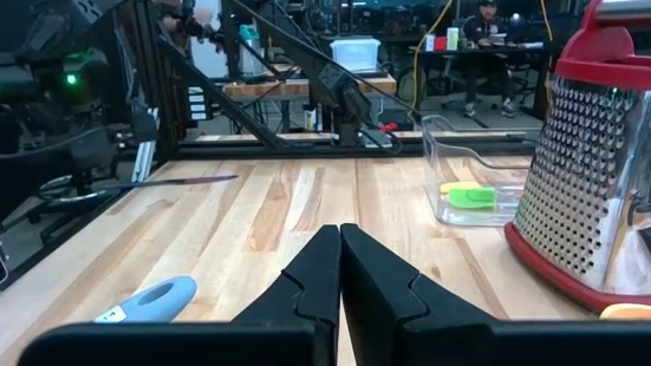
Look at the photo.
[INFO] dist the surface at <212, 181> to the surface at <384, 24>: 3.59m
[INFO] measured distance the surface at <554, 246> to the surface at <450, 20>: 3.76m
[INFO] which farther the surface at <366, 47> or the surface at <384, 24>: The surface at <384, 24>
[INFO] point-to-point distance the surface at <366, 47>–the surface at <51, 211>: 2.07m
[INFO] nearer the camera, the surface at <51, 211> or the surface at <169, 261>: The surface at <169, 261>
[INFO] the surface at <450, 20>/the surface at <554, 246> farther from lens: The surface at <450, 20>
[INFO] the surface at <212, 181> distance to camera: 0.66m
